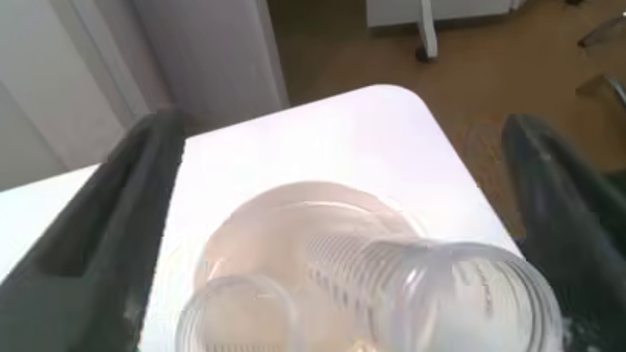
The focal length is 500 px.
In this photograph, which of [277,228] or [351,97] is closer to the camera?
[277,228]

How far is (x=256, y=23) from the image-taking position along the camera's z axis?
0.91 m

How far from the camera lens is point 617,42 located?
49.40 inches

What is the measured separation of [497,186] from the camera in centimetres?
106.5

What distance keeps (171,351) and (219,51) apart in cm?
82.7

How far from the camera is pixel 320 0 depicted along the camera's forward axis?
4.986 feet

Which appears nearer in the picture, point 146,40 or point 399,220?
point 399,220

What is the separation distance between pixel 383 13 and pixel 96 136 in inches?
31.89

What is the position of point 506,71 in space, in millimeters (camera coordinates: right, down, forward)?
(487, -264, 1253)

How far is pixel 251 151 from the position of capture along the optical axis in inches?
11.80

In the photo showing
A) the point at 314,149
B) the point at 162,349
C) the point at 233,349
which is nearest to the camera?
the point at 233,349

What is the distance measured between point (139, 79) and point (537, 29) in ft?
3.41

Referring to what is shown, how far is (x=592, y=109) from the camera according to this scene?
1.15 m

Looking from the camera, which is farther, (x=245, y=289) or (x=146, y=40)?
(x=146, y=40)

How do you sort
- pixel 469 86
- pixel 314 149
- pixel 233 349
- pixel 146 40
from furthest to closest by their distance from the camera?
1. pixel 469 86
2. pixel 146 40
3. pixel 314 149
4. pixel 233 349

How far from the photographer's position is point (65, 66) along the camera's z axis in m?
0.79

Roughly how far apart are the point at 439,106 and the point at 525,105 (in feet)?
0.65

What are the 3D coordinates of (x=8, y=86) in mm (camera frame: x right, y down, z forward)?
(-614, -180, 977)

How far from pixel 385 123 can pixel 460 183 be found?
0.06 metres

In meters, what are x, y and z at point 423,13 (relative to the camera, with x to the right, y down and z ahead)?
(0.292, -0.430, 1.301)

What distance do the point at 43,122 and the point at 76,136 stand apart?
9.6 centimetres

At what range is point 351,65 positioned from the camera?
4.382 ft

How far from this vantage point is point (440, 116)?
1.20 m
